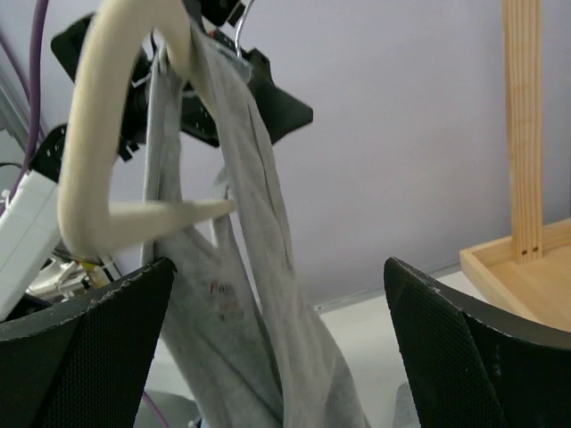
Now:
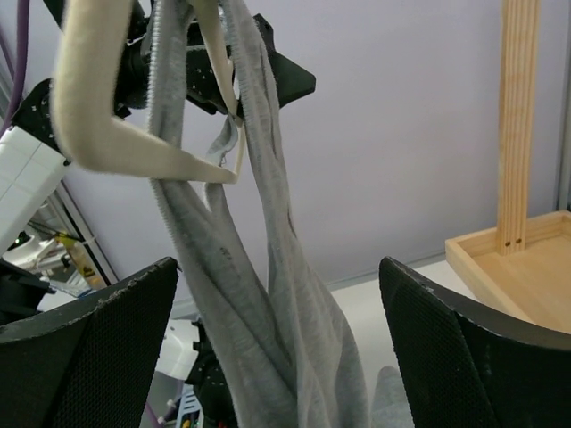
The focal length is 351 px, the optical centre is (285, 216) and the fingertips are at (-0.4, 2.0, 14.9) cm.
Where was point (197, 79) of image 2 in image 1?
[200, 118]
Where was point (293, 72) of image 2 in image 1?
[290, 106]
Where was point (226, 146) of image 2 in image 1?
[229, 179]
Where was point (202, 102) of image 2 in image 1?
[206, 138]
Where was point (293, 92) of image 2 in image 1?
[292, 124]
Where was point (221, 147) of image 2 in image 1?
[226, 178]
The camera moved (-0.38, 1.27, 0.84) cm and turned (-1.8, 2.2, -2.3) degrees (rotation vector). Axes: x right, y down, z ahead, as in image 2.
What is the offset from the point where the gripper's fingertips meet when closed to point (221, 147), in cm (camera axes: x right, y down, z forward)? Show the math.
In image 1: (226, 178)
Lens distortion: small
Without the rotation = (226, 178) rotated by (1.8, -2.2, 2.3) degrees = (214, 164)
Parallax in y = 164 - 147 = 17 px
Pixels from centre = 164 - 216 = -52 px
Depth = (focal length * move down - pixels from centre * move ahead) / parallax = (351 * 1.27 - (-52) * 0.84) / 17 = (445.77 - (-43.68)) / 17 = 489.45 / 17 = 28.8 cm
Right of the camera = (x - centre x) * depth / focal length = (221 - 285) * 28.8 / 351 = -5.3 cm
Down from the camera = (y - centre y) * depth / focal length = (147 - 216) * 28.8 / 351 = -5.7 cm
Offset = (right, down, depth) - fingertips = (-5.3, -5.7, 28.8) - (-0.4, 2.0, 14.9) = (-4.9, -7.7, 13.9) cm
If I closed now, would that point be between the fingertips? no
